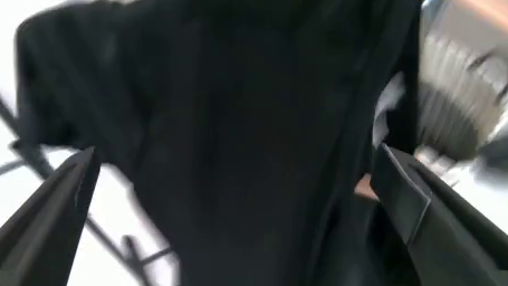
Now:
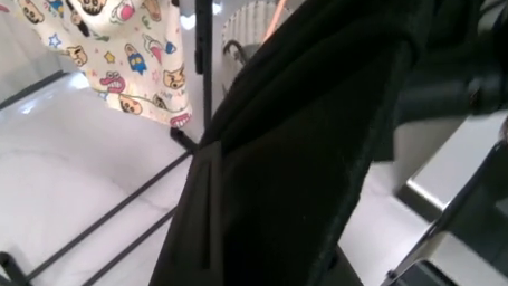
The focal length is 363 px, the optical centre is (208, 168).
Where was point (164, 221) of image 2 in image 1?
hidden
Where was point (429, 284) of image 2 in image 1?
out of view
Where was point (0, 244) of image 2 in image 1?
[127, 226]
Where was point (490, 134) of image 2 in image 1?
out of view
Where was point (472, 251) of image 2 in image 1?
out of view
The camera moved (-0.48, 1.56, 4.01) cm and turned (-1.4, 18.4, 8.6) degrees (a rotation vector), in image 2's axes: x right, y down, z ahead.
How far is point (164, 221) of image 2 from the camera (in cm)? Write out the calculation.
In image 1: hidden, so can't triangulate
Depth: about 118.0 cm
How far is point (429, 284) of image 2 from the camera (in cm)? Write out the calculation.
In image 1: out of view, so can't triangulate
Depth: about 42.6 cm
